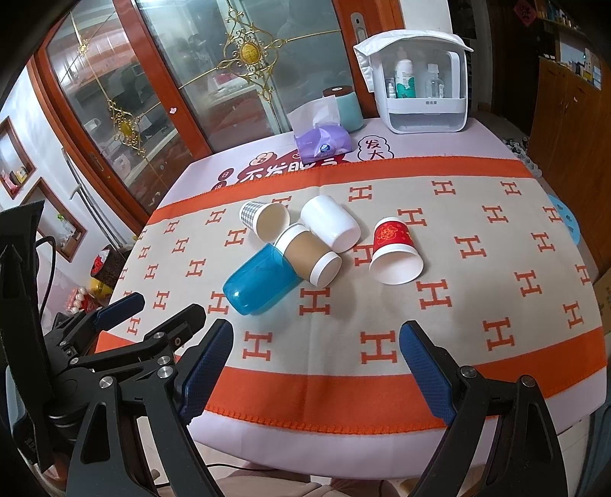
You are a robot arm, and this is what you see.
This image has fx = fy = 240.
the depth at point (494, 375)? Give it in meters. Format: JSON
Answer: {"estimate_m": 0.214}
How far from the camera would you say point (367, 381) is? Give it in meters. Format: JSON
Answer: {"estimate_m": 0.265}
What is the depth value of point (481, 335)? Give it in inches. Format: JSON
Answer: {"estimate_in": 9.9}
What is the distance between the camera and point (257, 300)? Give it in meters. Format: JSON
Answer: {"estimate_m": 0.337}
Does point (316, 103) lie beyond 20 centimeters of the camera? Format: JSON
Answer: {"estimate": true}
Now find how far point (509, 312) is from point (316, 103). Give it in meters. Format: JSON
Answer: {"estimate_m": 0.587}
